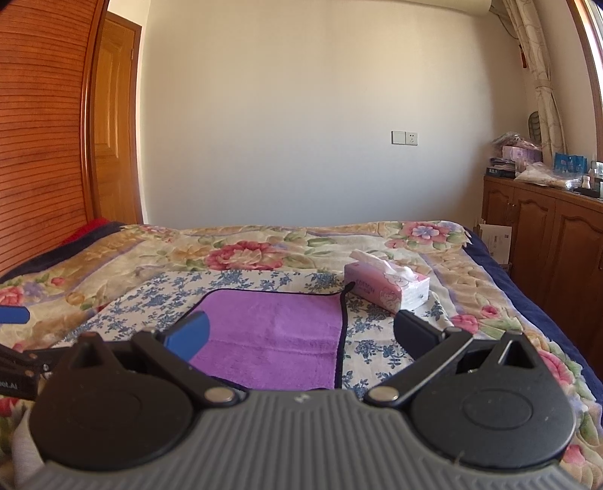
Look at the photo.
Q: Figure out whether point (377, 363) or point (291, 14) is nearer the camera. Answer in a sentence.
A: Point (377, 363) is the nearer one.
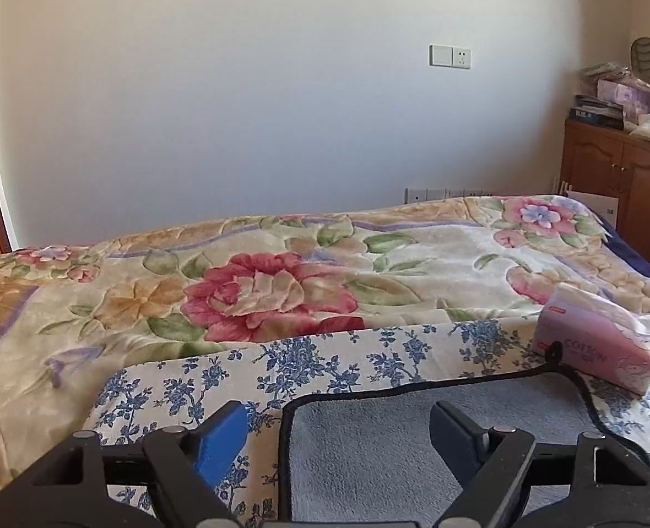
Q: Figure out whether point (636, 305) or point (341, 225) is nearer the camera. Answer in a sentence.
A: Point (636, 305) is the nearer one.
